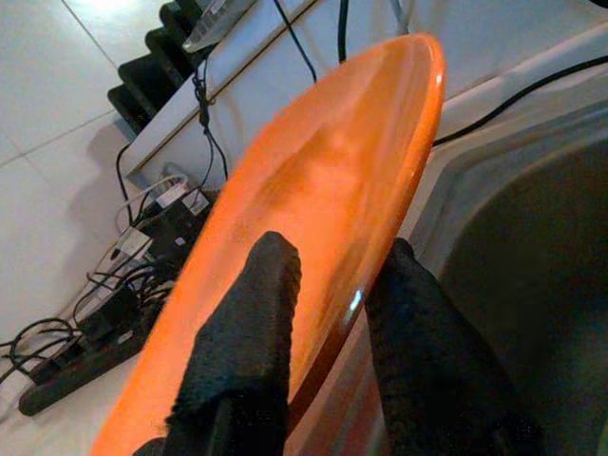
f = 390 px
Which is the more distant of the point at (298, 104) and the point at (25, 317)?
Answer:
Depth comparison of the point at (298, 104) and the point at (25, 317): the farther is the point at (25, 317).
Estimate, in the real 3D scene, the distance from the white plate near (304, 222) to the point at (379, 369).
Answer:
I don't see any white plate in this image.
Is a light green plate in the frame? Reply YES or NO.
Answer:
NO
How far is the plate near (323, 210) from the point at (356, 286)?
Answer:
The plate near (323, 210) and the point at (356, 286) sit about 0.107 metres from each other.
